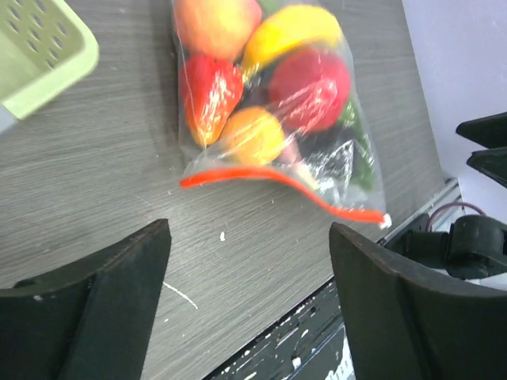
The forward distance from the fingertips along the gripper's pointing direction to the yellow banana is 8 in.
From the hand's current position, the red fruit located at (210, 81) is to the left.
The axial distance from the jaws to the red fruit located at (210, 81) is 6 in.
Relative to the gripper, the yellow banana is on the right.
